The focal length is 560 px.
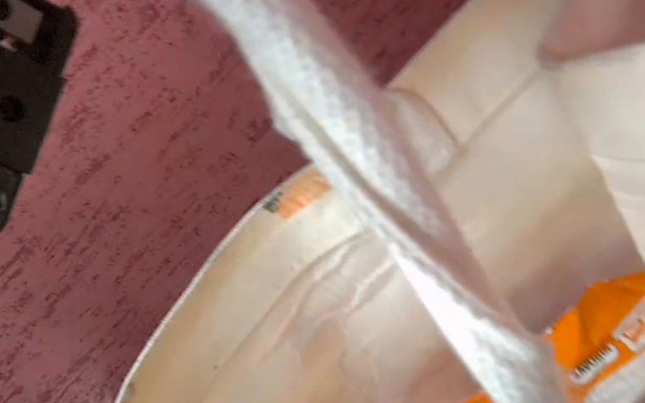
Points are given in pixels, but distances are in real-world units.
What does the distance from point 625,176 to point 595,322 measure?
0.346 ft

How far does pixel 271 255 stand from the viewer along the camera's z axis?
0.204 meters

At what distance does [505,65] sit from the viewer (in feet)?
0.584

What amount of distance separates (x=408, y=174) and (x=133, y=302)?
2.187 ft

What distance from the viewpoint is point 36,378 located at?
675 mm

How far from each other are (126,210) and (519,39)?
1.837 ft

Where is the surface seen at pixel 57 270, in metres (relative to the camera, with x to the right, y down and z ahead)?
(-0.311, 0.075, 0.639)

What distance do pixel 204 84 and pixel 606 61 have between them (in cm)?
55.3

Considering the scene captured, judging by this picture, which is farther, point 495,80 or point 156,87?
point 156,87

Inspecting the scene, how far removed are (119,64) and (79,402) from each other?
1.352 feet

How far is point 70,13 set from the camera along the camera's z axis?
146mm

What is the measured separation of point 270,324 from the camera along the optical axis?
213 millimetres

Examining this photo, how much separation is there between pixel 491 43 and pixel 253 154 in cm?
54.1

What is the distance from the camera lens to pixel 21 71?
13.6 cm

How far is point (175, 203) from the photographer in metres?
0.673

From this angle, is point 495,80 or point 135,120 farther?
point 135,120

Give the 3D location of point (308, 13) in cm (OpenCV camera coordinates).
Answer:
(-0.2, -2.5, 8.1)

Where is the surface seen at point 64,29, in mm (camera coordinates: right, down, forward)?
(-67, -42, 145)

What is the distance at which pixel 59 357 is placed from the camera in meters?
0.678

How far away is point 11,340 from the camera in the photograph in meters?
0.645

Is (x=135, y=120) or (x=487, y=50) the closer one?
(x=487, y=50)
